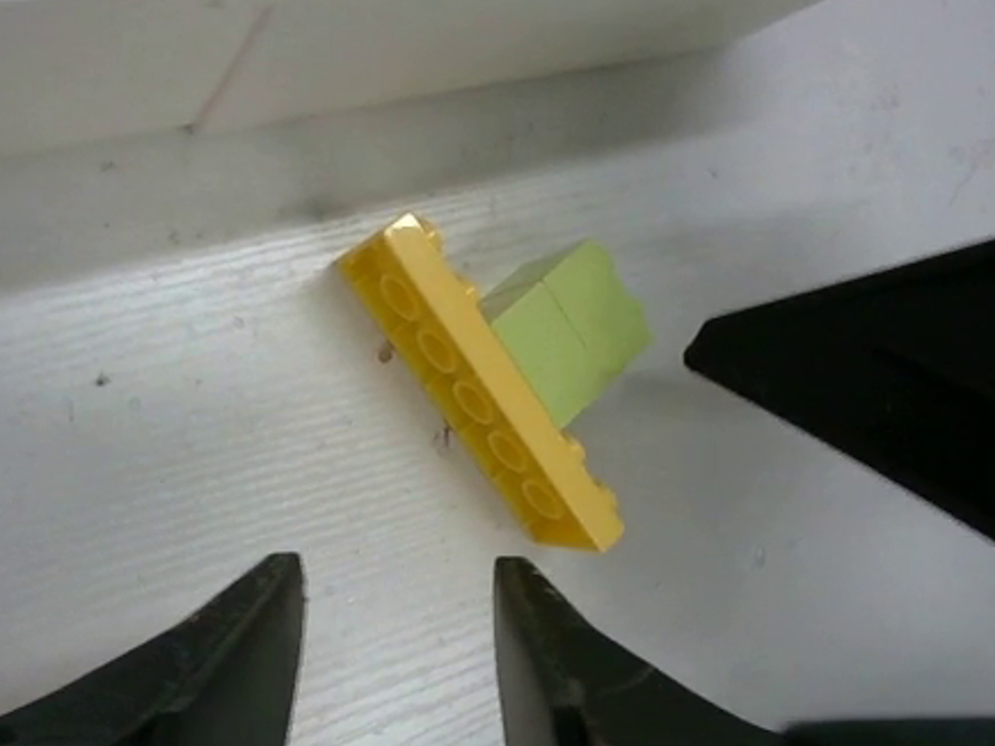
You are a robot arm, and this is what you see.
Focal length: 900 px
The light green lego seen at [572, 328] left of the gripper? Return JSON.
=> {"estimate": false}
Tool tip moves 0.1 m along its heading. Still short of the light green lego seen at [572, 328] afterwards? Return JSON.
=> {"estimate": false}
